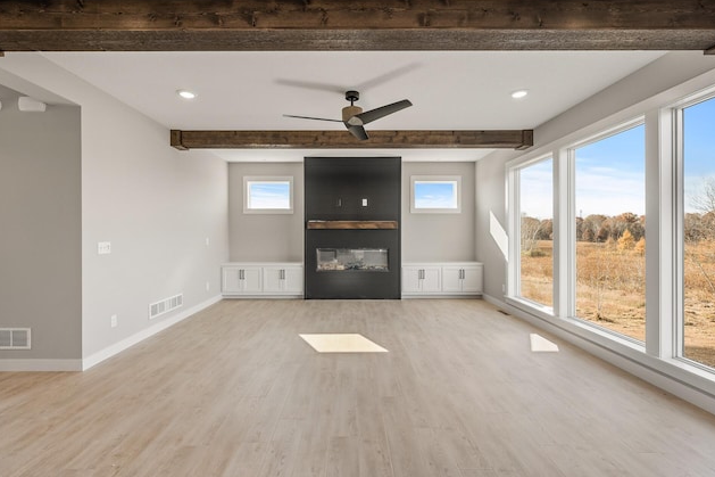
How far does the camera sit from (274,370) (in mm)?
3247

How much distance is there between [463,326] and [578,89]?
310 cm

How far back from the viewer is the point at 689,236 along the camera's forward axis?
9.30ft

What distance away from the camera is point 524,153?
518 centimetres

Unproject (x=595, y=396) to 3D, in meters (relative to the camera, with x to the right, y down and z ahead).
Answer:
(1.84, 1.23, 2.72)

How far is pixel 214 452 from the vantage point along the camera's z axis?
2.03 m

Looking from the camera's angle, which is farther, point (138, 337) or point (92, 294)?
point (138, 337)

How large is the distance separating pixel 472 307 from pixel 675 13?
4.60 metres

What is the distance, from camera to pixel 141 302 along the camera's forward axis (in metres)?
4.23

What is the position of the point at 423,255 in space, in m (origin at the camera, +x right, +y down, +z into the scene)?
(1.37, 0.35, 7.27)

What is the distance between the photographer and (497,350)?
3.82 metres

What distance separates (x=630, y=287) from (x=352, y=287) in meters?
4.39

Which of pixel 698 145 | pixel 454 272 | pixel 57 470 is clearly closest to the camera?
pixel 57 470

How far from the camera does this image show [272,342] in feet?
13.5

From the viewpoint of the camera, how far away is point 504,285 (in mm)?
5882

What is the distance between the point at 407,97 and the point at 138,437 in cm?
371

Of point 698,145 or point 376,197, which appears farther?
point 376,197

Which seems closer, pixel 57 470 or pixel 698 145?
pixel 57 470

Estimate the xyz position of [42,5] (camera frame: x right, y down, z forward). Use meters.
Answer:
(-1.98, -1.47, 2.19)

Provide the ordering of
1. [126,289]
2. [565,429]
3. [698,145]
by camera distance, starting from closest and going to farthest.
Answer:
1. [565,429]
2. [698,145]
3. [126,289]

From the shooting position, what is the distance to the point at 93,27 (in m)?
2.17

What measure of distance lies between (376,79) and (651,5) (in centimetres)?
199

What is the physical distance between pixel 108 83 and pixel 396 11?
9.53ft
